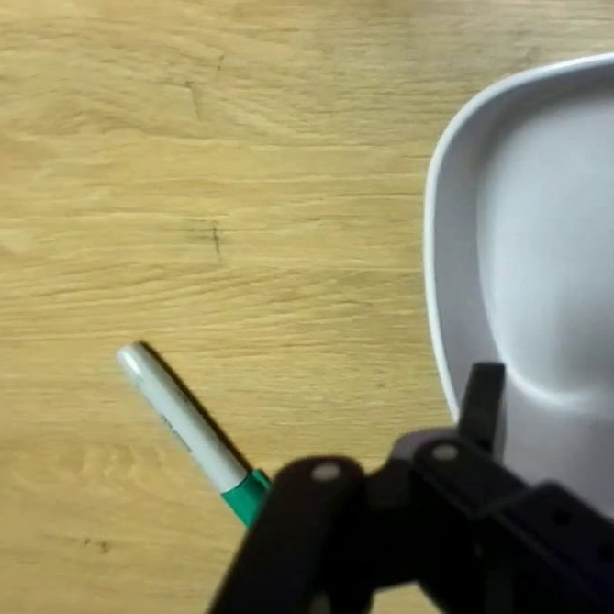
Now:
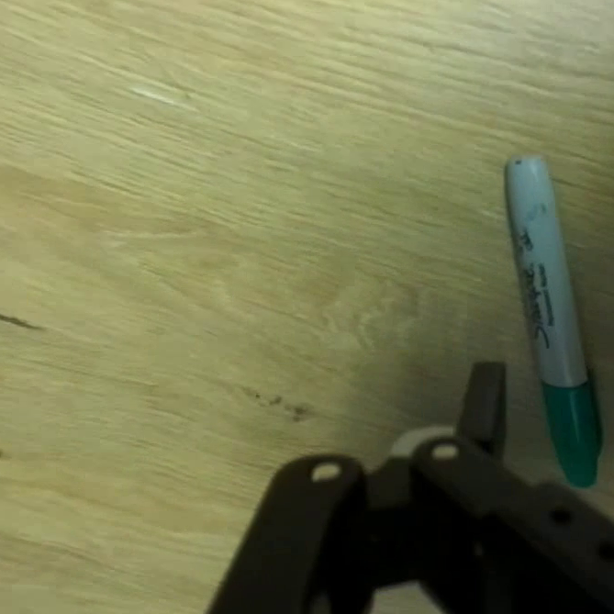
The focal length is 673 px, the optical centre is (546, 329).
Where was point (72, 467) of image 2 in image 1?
out of view
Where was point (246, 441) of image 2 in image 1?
[85, 572]
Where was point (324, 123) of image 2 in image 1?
[17, 359]
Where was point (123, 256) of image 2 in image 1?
out of view
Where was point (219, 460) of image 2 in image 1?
[76, 588]
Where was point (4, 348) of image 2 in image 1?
out of view
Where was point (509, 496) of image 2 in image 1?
on the gripper
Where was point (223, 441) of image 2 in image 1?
[72, 575]
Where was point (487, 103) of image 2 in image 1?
[97, 317]
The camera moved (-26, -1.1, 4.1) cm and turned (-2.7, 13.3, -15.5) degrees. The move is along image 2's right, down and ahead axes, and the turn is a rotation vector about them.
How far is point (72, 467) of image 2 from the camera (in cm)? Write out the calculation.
In image 1: out of view, so can't triangulate
Depth by eye ≈ 29.7 cm
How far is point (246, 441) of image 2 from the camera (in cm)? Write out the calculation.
In image 1: (85, 572)
Lens distortion: small
With the camera's turn undone = (85, 572) rotated by (2.7, -13.3, 15.5) degrees = (-244, 405)
Parallax in x = -244 - 246 = -490 px
Pixels from centre = -244 - 546 = -790 px
Depth = (focal length * move right - pixels from centre * move ahead) / parallax = (673 * (-26) - (-790) * 4.1) / (-490) = (-17498 - (-3239)) / (-490) = -14259 / (-490) = 29.1 cm
